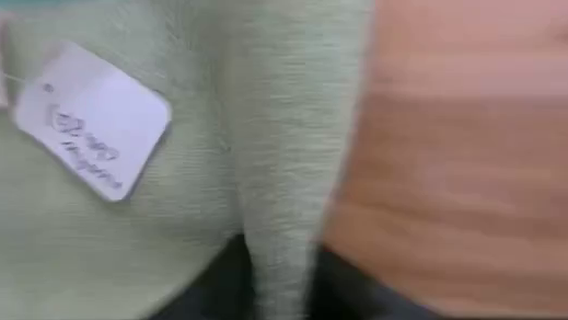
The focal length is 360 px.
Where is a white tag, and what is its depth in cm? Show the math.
Position in the image: (88, 111)
Opposite edges: (62, 161), (122, 71)
Size in the image = √((122 - 62)² + (161 - 71)²) = 108 px
Real size ≈ 4.2 cm
Depth = focal length × real size / size in the image = 360 × 4.2 / 108 = 14.0 cm
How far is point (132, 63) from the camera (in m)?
0.130
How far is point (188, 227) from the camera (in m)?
0.126
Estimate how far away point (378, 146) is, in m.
0.108
